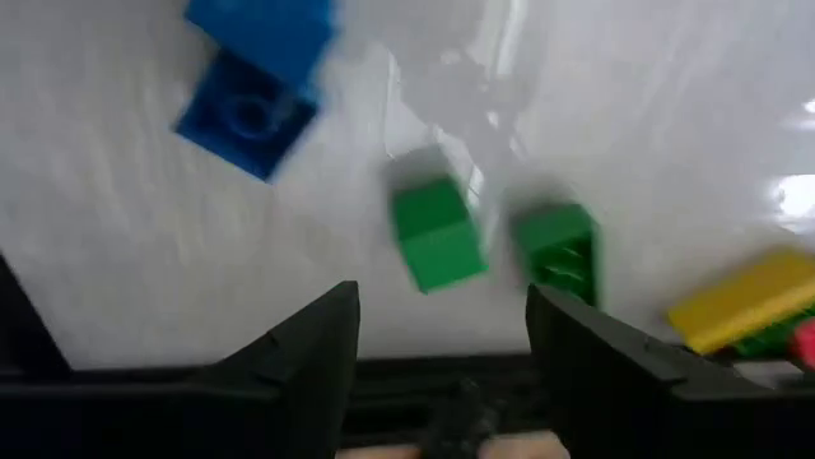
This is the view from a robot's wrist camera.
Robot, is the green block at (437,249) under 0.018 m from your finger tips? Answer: No.
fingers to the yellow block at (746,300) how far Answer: 0.215 m.
